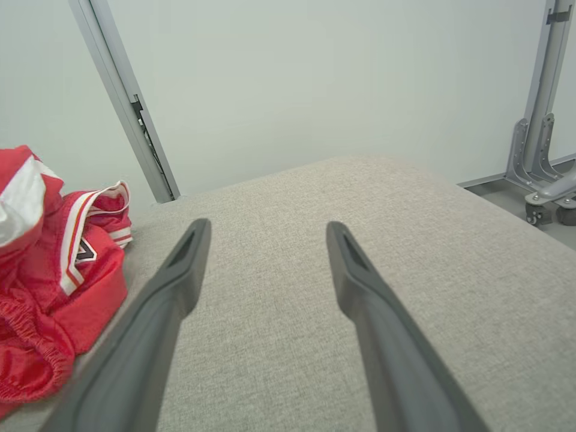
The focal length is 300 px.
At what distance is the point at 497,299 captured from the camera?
8.82 inches

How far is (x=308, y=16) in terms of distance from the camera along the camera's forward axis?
63.1 centimetres

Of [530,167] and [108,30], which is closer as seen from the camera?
[108,30]

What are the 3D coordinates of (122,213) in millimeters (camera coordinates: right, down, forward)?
(-193, -3, 329)

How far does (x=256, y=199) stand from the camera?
401 millimetres

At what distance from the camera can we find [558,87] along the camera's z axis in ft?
2.684

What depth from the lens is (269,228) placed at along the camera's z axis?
0.329 metres

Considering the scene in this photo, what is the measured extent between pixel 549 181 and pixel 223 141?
0.917m

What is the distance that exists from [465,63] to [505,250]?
69.7 centimetres

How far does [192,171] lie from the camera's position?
73.4 centimetres

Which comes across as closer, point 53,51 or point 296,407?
point 296,407

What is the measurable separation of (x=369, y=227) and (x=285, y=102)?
1.641 ft

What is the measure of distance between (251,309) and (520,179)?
38.26 inches

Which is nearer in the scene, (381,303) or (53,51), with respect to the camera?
(381,303)

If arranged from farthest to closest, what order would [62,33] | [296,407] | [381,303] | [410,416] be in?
1. [62,33]
2. [296,407]
3. [381,303]
4. [410,416]

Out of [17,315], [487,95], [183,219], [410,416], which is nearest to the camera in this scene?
[410,416]

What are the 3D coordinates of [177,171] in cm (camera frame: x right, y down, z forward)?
(-27.9, -11.4, 72.6)

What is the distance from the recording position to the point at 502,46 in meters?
0.755

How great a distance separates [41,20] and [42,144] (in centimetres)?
25.4

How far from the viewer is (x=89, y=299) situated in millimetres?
232

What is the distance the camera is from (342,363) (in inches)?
7.70

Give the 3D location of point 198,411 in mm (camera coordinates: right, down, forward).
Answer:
(-56, 122, 179)

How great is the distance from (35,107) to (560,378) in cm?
88.6
